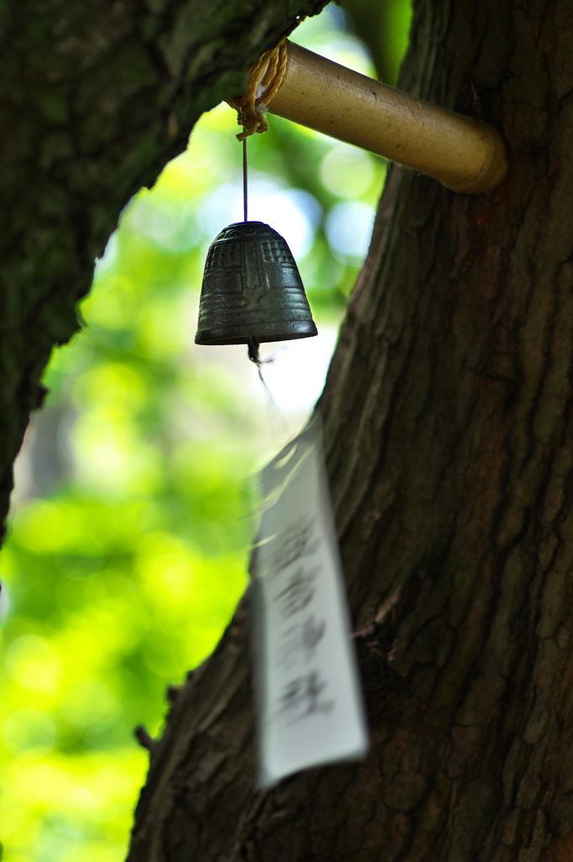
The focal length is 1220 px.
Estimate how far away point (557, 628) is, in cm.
70.2
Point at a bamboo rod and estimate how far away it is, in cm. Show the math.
Position in the image: (389, 122)
Edges: (283, 77), (505, 172)
Size in pixels = √((505 − 283)² + (172 − 77)²) = 241 px
Physical size ≈ 12.9 cm
Distance = focal length × physical size ÷ size in pixels = 1220 × 12.9 ÷ 241 = 65.3 cm
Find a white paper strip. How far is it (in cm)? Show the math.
Position in the image: (300, 621)
Edges: (295, 438), (309, 766)
Size in pixels = √((309 − 295)² + (766 − 438)²) = 328 px
Physical size ≈ 16.4 cm
Distance = focal length × physical size ÷ size in pixels = 1220 × 16.4 ÷ 328 = 61.0 cm
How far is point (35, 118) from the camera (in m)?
0.459
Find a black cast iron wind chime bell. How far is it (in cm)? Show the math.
Position in the image: (252, 288)
Edges: (243, 141), (258, 364)
Size in pixels = √((258 − 243)² + (364 − 141)²) = 224 px
Physical size ≈ 12.2 cm
Distance = focal length × physical size ÷ size in pixels = 1220 × 12.2 ÷ 224 = 66.4 cm
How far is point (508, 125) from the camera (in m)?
0.699
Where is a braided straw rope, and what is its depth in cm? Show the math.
Position in the image: (259, 90)
Edges: (240, 140), (285, 36)
Size in pixels = √((285 − 240)² + (140 − 36)²) = 113 px
Physical size ≈ 5.5 cm
Distance = focal length × physical size ÷ size in pixels = 1220 × 5.5 ÷ 113 = 59.4 cm
